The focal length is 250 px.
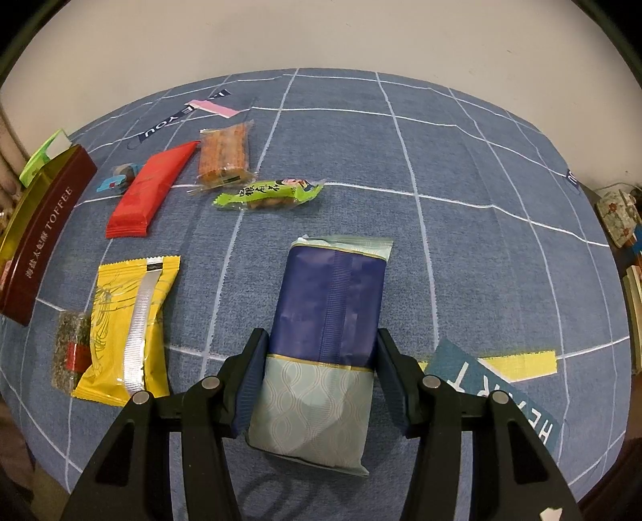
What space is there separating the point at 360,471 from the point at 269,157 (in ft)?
0.738

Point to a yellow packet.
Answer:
[125, 323]

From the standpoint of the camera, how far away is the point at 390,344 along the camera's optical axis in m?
0.102

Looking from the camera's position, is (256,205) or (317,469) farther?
(256,205)

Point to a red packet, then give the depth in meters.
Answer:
[151,188], 0.158 meters

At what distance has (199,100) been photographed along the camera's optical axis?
25.8cm

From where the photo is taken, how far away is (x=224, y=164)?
162 mm

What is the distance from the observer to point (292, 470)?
0.093m

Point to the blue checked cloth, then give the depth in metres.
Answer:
[482, 160], 0.197 metres

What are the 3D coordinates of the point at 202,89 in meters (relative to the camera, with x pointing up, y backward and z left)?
(0.292, -0.280, 0.188)

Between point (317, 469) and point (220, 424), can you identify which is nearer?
point (220, 424)

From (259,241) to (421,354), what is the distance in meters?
0.116

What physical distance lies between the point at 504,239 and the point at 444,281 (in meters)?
0.078

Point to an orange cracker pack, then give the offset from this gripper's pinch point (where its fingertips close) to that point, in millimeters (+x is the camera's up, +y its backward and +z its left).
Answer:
(225,154), offset (129, -38, 75)

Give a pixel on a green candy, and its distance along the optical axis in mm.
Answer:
(267, 194), 152 mm

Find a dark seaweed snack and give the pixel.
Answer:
(70, 349)

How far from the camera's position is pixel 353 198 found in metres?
0.167

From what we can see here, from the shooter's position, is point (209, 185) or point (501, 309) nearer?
point (501, 309)

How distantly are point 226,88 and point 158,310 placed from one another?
338 millimetres

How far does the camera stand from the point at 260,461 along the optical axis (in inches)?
3.72

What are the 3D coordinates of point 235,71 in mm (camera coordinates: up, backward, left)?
(347, -301, 145)

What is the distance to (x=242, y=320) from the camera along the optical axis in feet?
0.423

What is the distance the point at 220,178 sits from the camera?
0.533 feet
